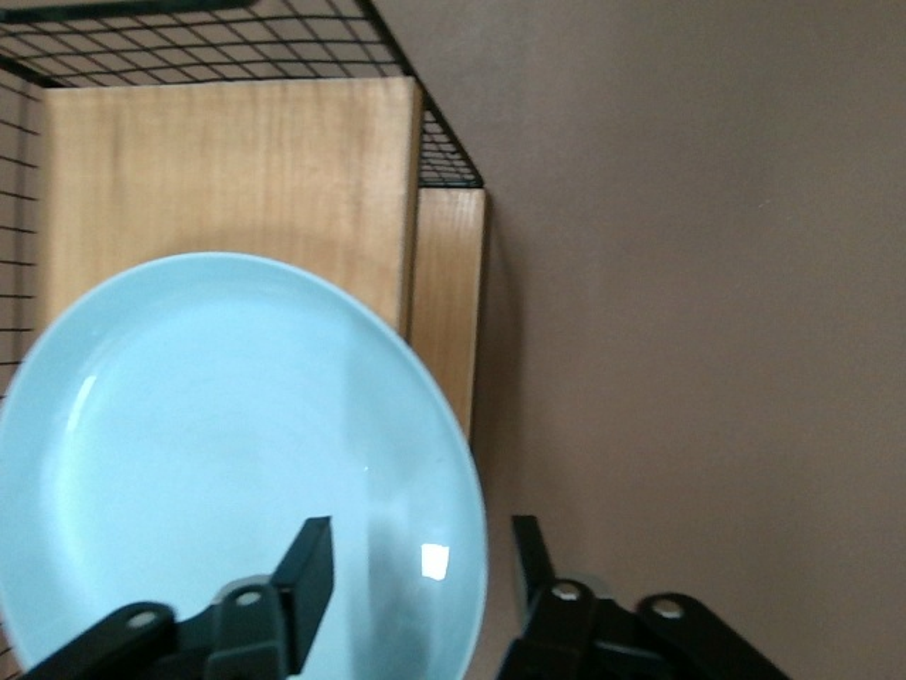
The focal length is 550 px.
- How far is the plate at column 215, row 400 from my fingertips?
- Approx. 88 mm.
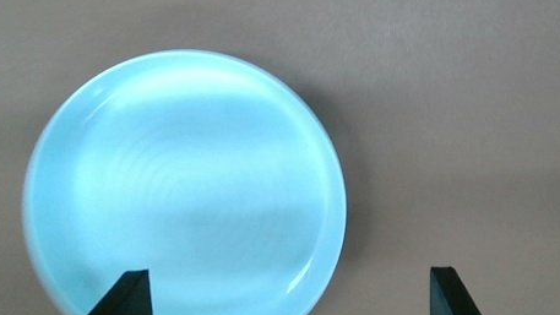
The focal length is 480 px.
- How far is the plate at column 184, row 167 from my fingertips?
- Approx. 140 mm.
